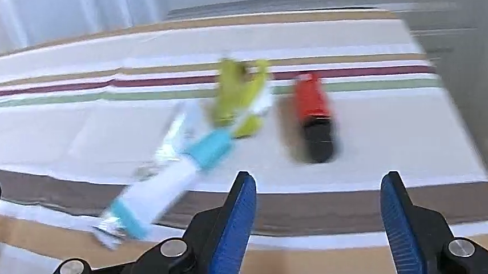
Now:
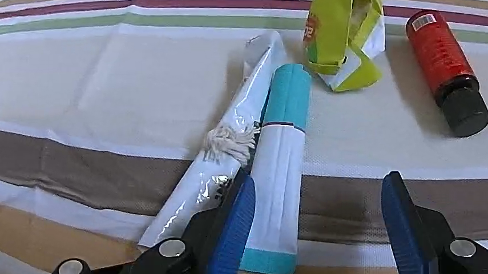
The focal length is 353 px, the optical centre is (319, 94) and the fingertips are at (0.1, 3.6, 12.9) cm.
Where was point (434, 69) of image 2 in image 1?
[301, 115]
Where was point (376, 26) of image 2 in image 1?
[262, 89]
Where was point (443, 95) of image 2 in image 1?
[305, 132]
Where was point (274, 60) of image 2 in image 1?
[189, 120]
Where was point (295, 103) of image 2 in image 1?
[204, 147]
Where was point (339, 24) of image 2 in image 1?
[232, 92]
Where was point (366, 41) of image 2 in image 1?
[252, 101]
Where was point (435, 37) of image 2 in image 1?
[306, 92]
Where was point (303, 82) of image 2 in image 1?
[213, 132]
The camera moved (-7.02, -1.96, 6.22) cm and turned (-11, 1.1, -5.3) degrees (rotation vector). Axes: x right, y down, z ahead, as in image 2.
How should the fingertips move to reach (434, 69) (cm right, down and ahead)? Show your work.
In image 1: (301, 115)
Lens distortion: small
Without the rotation = (301, 115) rotated by (11, -1.1, 5.3) degrees = (295, 45)
Disparity in x = 295 - 434 = -139 px
Pixels from centre = 295 - 319 = -24 px
Depth = (focal length * move right - pixels from centre * move ahead) / disparity = (353 * (-7.02) - (-24) * 6.22) / (-139) = (-2478.06 - (-149.28)) / (-139) = -2328.78 / (-139) = 16.8 cm
Right of the camera ~ 5.7 cm
Down from the camera ~ -1.2 cm
From the fingertips = (right, down, depth) - fingertips = (5.7, -1.2, 16.8) - (0.1, 3.6, 12.9) = (5.6, -4.8, 3.9) cm
If I closed now, would that point be between the fingertips? no
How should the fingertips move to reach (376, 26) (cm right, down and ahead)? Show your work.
In image 1: (262, 89)
Lens distortion: small
Without the rotation = (262, 89) rotated by (11, -1.1, 5.3) degrees = (258, 14)
Disparity in x = 258 - 376 = -118 px
Pixels from centre = 258 - 319 = -61 px
Depth = (focal length * move right - pixels from centre * move ahead) / disparity = (353 * (-7.02) - (-61) * 6.22) / (-118) = (-2478.06 - (-379.42)) / (-118) = -2098.64 / (-118) = 17.8 cm
Right of the camera = (x - centre x) * depth / focal length = (376 - 319) * 17.8 / 353 = 2.9 cm
Down from the camera = (y - centre y) * depth / focal length = (26 - 94) * 17.8 / 353 = -3.4 cm
From the fingertips = (right, down, depth) - fingertips = (2.9, -3.4, 17.8) - (0.1, 3.6, 12.9) = (2.8, -7.0, 4.9) cm
If I closed now, would that point be between the fingertips? no
